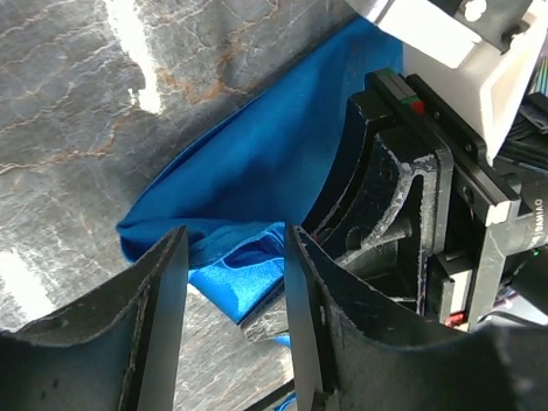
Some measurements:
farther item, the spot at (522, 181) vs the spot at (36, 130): The spot at (522, 181).
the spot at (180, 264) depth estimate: 12 centimeters.
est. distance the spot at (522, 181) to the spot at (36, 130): 17 centimeters.
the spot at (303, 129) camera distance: 20 centimeters.
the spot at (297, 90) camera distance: 19 centimeters.
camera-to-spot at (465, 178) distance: 15 centimeters.
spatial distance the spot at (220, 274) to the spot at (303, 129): 7 centimeters.
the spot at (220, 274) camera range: 18 centimeters.
